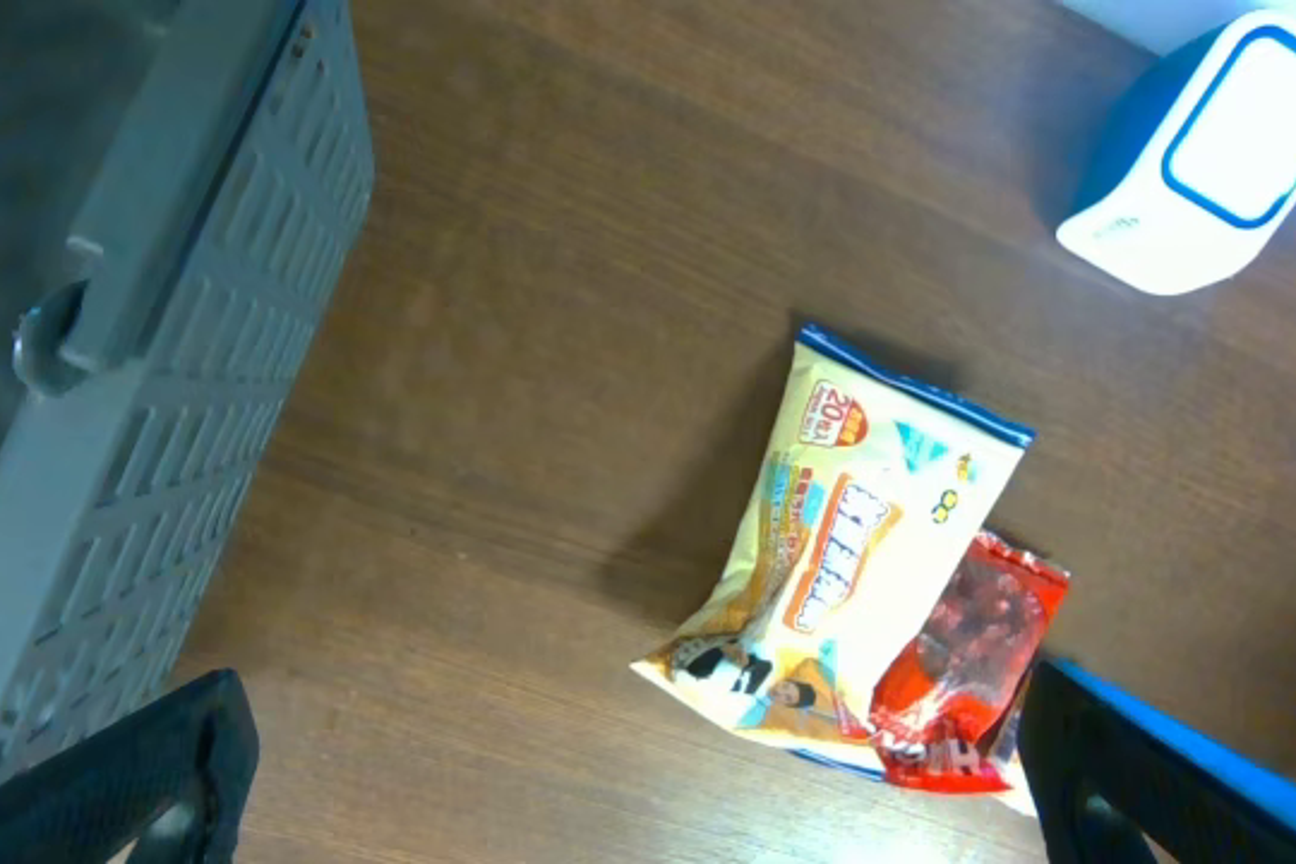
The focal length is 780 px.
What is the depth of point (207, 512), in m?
0.31
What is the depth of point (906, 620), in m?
0.42
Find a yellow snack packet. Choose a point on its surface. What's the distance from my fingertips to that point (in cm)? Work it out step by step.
Where the fingertips would meet: at (637, 711), depth: about 9.5 cm
Yellow snack packet: at (889, 459), depth: about 41.6 cm
Forward = object depth - fingertip depth = 41.6 - 9.5 = 32.1 cm
Right of the fingertips: about 13.1 cm
Down from the fingertips: about -2.1 cm
Distance = sqrt(forward^2 + right^2 + down^2) = sqrt(32.1^2 + 13.1^2 + (-2.1)^2) = 34.7 cm
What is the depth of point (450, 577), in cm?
41.9
